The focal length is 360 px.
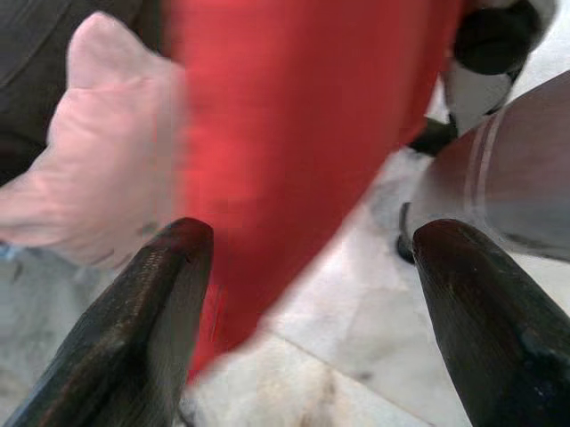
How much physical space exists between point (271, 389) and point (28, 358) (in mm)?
616

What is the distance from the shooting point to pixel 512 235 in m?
0.188

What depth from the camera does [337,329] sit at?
25.40 inches

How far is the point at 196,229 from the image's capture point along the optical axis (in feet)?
0.304

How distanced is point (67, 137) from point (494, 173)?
565 millimetres

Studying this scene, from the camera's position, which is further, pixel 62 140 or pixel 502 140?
pixel 62 140

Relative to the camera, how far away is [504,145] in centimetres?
17.9

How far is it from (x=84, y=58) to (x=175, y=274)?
586mm

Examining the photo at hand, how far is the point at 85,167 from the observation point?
0.551 meters

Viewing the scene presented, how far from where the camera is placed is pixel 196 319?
86mm

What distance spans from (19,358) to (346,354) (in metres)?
0.785

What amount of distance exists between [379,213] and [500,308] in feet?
2.008

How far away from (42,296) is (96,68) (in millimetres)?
614

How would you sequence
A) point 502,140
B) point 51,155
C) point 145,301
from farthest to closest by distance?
point 51,155 > point 502,140 > point 145,301

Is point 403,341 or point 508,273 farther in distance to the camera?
point 403,341

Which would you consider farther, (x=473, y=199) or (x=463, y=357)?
(x=473, y=199)

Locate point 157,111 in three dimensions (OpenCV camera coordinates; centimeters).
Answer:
(-21.8, -17.0, 60.7)

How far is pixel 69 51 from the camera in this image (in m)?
0.523

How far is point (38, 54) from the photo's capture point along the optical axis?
1.699 feet

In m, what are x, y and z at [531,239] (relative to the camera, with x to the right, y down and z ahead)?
(0.121, 0.013, 0.178)

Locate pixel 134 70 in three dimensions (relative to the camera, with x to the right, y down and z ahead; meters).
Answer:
(-0.245, -0.228, 0.578)

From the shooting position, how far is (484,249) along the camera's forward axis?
7.7 cm

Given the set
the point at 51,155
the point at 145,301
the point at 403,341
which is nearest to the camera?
the point at 145,301
